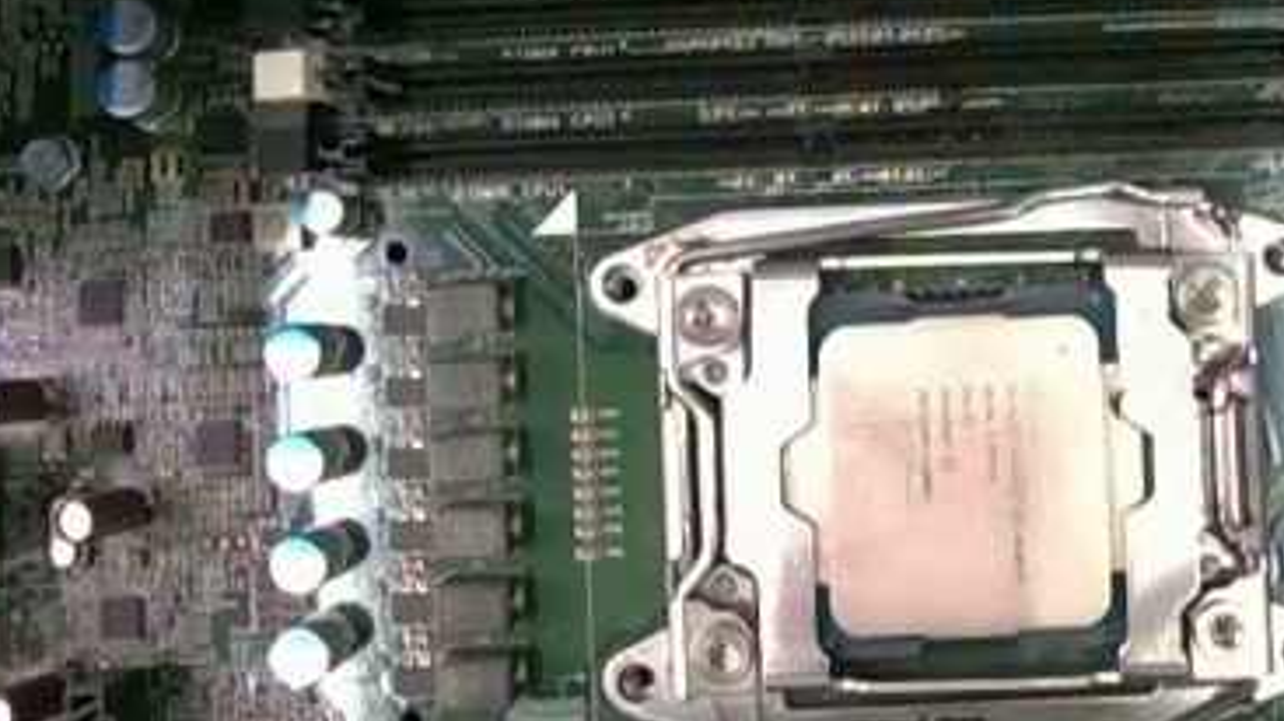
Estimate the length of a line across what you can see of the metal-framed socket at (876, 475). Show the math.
Physical size: about 8.2 cm
Endpoints: (666, 483), (1260, 462)
Size in the image = sqrt((1260 - 666)^2 + (483 - 462)^2) = 594 px
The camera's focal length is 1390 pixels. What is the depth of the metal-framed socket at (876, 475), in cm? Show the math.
Distance = focal length * physical size / size in the image = 1390 * 8.2 / 594 = 19.2 cm
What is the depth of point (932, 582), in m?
0.19
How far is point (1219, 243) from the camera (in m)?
0.20
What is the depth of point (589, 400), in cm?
19.7
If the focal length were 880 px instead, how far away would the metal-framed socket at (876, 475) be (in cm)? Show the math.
Distance = focal length * physical size / size in the image = 880 * 8.2 / 594 = 12.1 cm
